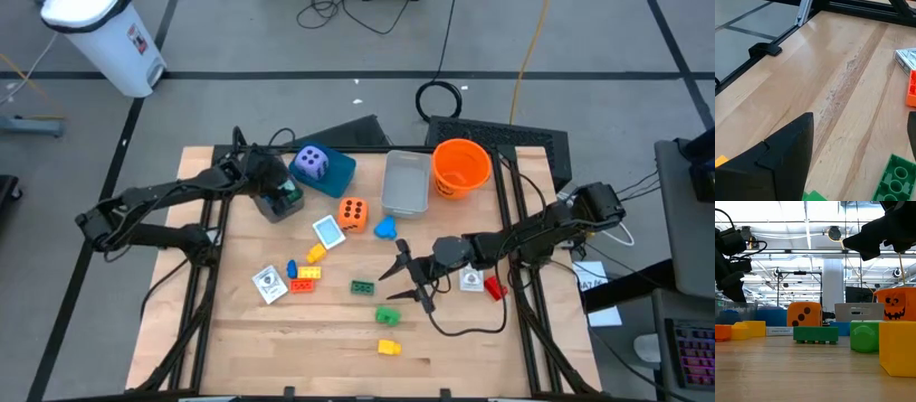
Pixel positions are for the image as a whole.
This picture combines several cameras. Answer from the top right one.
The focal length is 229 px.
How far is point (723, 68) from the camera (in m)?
1.722
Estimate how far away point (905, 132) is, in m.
0.295
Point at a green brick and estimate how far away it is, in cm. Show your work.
Location: (897, 179)
Edge pixels: (881, 180), (911, 193)
Size in the image = √((911 − 881)² + (193 − 180)²) = 33 px
Actual size ≈ 3.1 cm
Depth = focal length × actual size / size in the image = 229 × 3.1 / 33 = 21.5 cm
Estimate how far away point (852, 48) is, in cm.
45.7
